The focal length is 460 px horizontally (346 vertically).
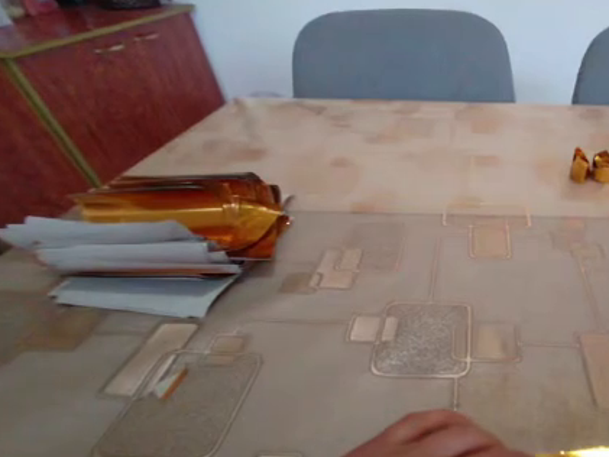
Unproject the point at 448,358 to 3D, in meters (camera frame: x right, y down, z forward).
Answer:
(0.097, 0.119, 0.309)

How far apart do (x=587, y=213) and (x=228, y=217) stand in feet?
1.16

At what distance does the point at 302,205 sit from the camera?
0.51 metres

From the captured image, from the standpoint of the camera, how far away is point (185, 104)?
1787mm

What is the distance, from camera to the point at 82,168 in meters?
1.44

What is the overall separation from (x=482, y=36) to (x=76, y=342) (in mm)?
801

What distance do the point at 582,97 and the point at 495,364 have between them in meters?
0.69

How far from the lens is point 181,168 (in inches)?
24.48

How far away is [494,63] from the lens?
29.92 inches

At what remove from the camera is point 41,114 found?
1310 mm

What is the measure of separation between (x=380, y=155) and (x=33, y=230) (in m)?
0.34

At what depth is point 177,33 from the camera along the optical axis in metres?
1.67

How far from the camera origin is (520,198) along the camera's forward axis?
1.484 feet

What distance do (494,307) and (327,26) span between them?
0.73m

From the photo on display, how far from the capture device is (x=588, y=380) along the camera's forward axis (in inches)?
10.45

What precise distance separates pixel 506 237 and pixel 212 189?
27.6cm

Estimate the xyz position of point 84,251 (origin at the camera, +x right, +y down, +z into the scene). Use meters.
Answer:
(-0.150, 0.020, 0.412)

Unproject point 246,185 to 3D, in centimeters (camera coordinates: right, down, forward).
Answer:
(-4.8, -5.4, 45.9)

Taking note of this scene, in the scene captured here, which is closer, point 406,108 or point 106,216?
point 106,216
